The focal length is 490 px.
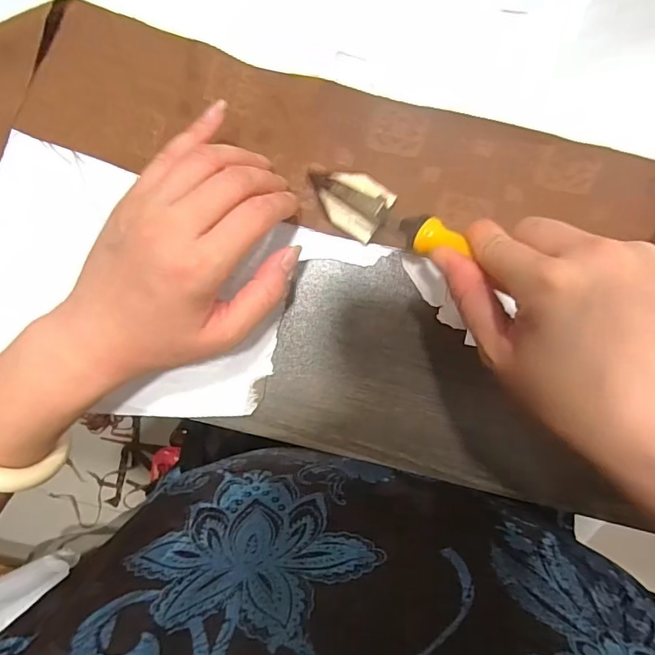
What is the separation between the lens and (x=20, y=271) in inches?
13.93

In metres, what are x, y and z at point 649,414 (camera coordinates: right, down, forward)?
(0.124, 0.033, 0.189)

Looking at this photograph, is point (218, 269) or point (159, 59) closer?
point (218, 269)

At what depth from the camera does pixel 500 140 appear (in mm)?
307

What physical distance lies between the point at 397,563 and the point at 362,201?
19.5 centimetres

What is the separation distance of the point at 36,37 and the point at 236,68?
0.405ft

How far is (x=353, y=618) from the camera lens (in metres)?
0.180

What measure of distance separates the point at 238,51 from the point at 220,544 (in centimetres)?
27.7

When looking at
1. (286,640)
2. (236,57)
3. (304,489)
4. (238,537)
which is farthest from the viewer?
(236,57)

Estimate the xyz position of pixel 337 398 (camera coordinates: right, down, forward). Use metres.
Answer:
(0.007, 0.047, 0.326)

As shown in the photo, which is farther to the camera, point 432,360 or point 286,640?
point 432,360

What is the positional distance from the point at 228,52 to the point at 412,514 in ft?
0.931

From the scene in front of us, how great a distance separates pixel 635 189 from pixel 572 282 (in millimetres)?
177

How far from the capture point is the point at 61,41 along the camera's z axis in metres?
0.305

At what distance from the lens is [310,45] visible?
0.304m

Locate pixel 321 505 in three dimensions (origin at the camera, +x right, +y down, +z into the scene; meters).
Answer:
(-0.002, 0.079, 0.217)

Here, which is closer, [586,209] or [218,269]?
[218,269]

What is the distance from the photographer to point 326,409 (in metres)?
0.328

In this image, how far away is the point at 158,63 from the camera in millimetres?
307

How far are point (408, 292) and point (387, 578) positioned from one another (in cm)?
17.6

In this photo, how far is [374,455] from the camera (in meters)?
0.330

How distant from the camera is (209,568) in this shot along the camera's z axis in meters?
0.184

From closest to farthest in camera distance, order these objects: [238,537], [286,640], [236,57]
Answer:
[286,640], [238,537], [236,57]
